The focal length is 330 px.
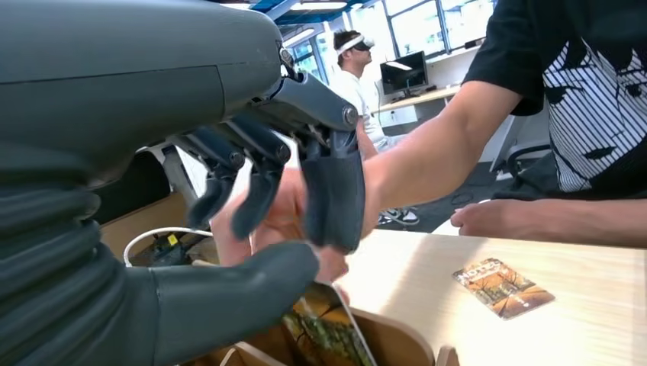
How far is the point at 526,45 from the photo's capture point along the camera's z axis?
1.294 ft

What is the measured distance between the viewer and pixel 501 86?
1.313 ft

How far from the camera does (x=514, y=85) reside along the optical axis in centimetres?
39.9

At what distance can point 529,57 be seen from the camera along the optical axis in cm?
39.6

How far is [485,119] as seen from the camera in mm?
395

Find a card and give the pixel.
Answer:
(326,335)

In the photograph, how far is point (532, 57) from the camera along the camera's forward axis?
39.6 centimetres
